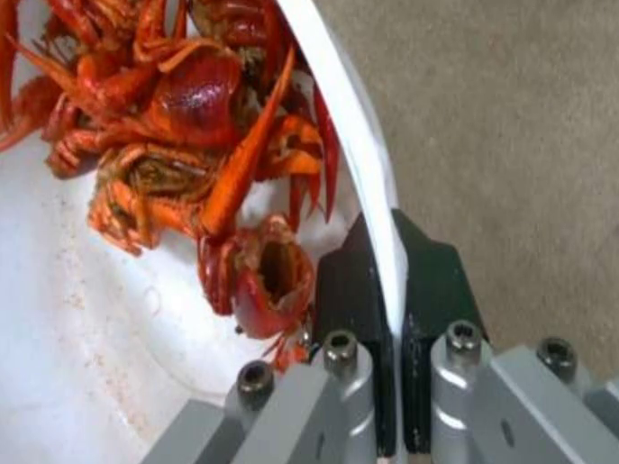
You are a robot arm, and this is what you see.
The spot at pixel column 511, row 277 — depth?
A. 31.0 centimeters B. 66.4 centimeters C. 14.5 centimeters
=> B.
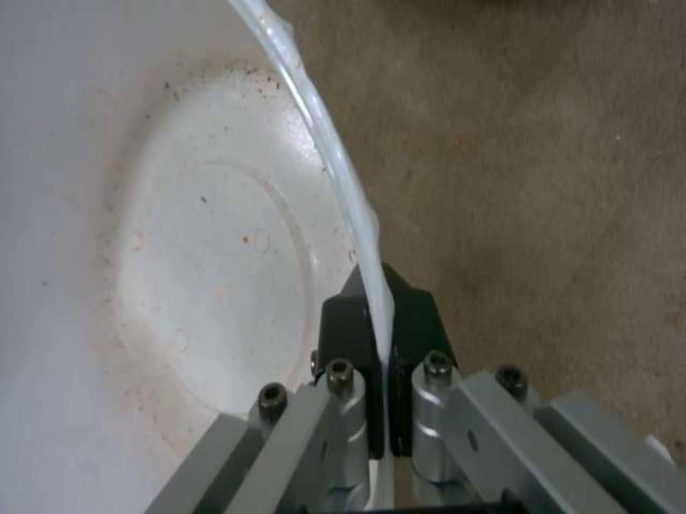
The spot at pixel column 546, row 33 — depth?
A. 57.0 centimeters B. 81.0 centimeters
=> A.
